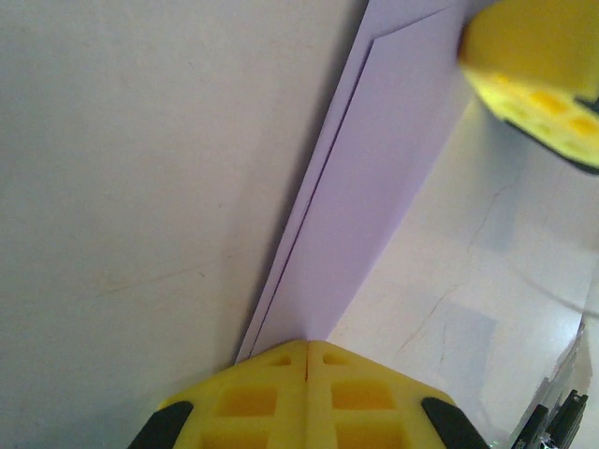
Where in the image do you see the layered strip, and how far from the camera (in centimetres)? Answer: <374, 177>, 10 cm
From this vantage point, how far off is the surface at <291, 333>? Round it. Answer: 9 cm from the camera.
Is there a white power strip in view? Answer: No.
